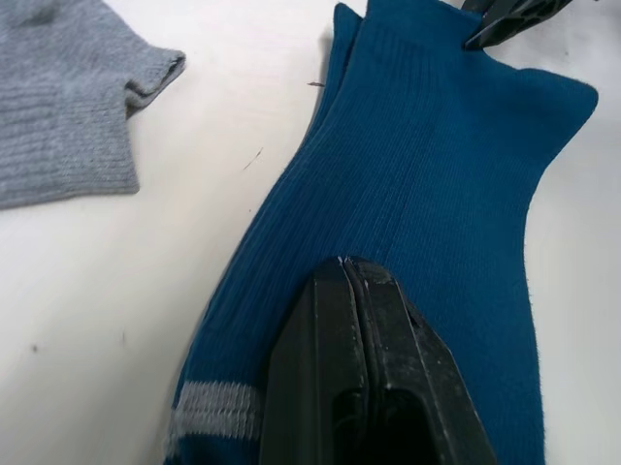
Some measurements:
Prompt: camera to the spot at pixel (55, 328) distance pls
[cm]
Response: 8.7

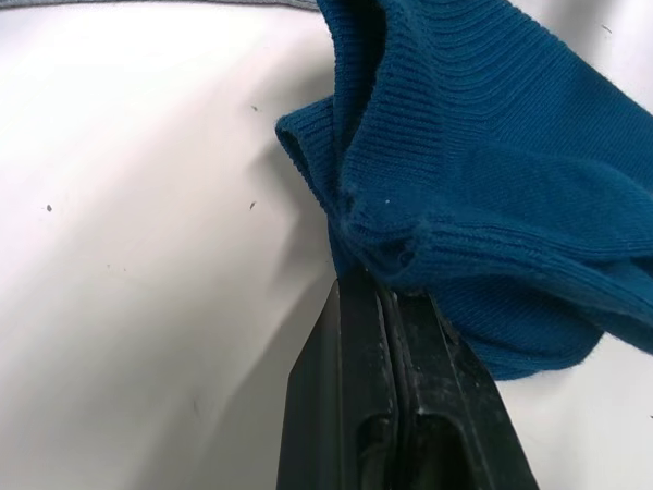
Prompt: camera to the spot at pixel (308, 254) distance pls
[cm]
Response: 10.6

